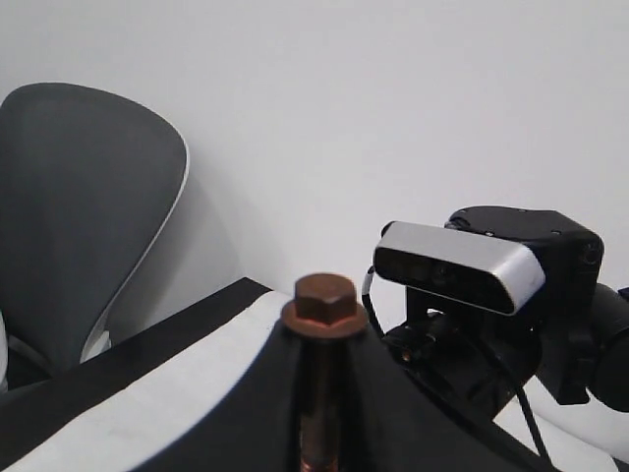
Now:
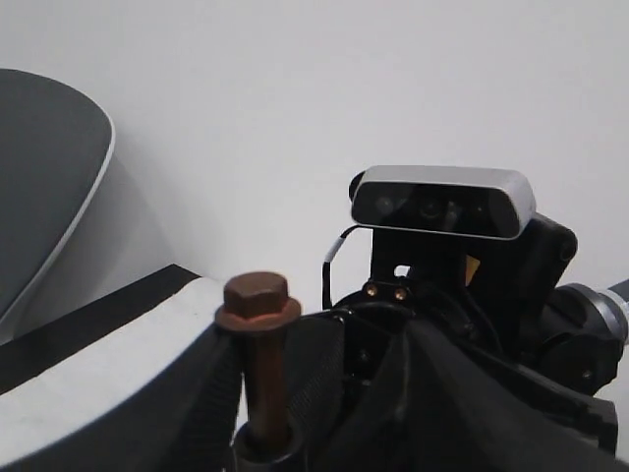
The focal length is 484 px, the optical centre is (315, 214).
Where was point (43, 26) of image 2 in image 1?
[125, 53]
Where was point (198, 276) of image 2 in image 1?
[268, 290]
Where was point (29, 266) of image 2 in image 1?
[116, 280]
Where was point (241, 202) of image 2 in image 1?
[309, 216]
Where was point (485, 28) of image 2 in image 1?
[565, 33]
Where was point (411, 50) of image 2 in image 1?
[484, 60]
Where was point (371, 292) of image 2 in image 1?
moved
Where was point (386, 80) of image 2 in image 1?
[458, 91]
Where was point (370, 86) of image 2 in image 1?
[440, 98]
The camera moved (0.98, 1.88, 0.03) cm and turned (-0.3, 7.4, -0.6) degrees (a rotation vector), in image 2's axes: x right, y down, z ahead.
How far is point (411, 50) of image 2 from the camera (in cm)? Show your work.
Same point in image 1: (484, 60)
Lens distortion: small
Corrected for the turn = (484, 60) rotated by (0.3, -7.4, 0.6) degrees = (418, 64)
Parallax in y = 64 - 50 = 14 px
Pixels from centre = 64 - 214 = -150 px
Depth = (focal length * move down - pixels from centre * move ahead) / parallax = (484 * 1.88 - (-150) * 0.03) / 14 = (909.92 - (-4.5)) / 14 = 914.42 / 14 = 65.3 cm
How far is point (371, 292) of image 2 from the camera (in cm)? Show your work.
Same point in image 1: it moved, so can't triangulate
Depth by eye ≈ 20.3 cm
